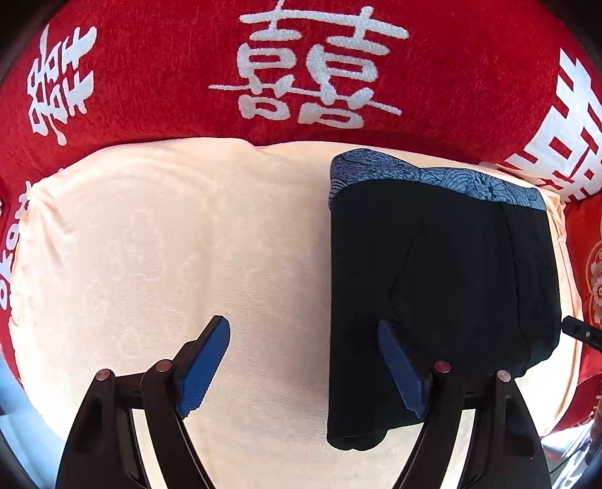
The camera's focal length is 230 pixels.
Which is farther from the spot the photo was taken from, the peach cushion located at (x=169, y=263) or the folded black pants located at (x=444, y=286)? the peach cushion
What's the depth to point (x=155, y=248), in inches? 8.0 in
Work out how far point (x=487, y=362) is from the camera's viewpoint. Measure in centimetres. 11.2 cm
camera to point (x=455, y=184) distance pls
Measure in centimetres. 15.0 cm
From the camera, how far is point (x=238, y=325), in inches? 7.5 in
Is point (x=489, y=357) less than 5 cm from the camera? no
